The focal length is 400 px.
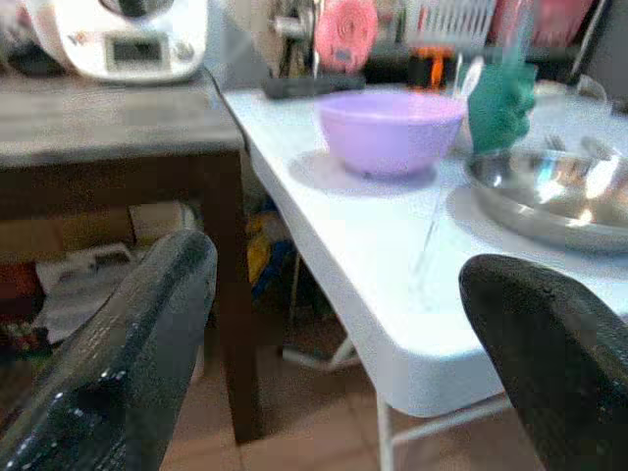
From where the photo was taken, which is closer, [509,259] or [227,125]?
[509,259]

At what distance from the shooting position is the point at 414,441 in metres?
0.917

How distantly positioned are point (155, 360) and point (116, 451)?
0.014 metres

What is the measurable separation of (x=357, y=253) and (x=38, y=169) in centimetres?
42.7

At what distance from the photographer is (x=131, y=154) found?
0.494 meters

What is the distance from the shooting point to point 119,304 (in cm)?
6.8

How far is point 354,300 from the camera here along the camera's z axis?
23.7cm

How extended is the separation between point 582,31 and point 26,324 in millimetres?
1643

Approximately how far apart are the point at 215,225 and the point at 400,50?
1.972 ft

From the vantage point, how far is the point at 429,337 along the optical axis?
0.198 m

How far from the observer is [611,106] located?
0.794 m

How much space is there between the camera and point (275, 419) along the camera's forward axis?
0.959m

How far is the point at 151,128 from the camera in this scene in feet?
1.802

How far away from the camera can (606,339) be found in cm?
6.2

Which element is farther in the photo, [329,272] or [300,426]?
[300,426]

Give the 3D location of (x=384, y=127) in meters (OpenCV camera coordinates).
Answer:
(0.055, -0.089, 0.334)

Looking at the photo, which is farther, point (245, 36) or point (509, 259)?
point (245, 36)

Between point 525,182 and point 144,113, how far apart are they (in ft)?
1.783

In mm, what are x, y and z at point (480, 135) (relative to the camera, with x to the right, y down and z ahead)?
(174, -105, 432)

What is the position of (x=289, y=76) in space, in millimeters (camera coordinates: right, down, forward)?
(-75, -412, 1049)

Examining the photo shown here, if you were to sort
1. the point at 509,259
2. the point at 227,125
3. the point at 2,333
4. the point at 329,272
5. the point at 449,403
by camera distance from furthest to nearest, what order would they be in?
the point at 2,333
the point at 227,125
the point at 329,272
the point at 449,403
the point at 509,259

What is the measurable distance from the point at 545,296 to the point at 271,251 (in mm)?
880

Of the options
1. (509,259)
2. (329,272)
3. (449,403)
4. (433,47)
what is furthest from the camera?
(433,47)
